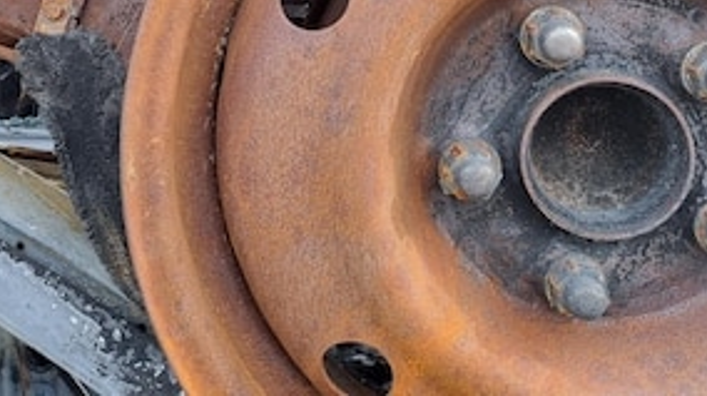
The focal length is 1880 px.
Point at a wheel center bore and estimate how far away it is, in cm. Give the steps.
Position in the image: (606, 158)
Opposite edges: (521, 145), (693, 173)
Apparent span = √((693 - 521)² + (173 - 145)²) = 174 px
True span ≈ 7.0 cm
Depth = focal length · true span / apparent span = 1880 · 7.0 / 174 = 75.6 cm
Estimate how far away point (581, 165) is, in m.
0.762
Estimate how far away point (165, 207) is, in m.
0.734
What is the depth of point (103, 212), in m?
0.786
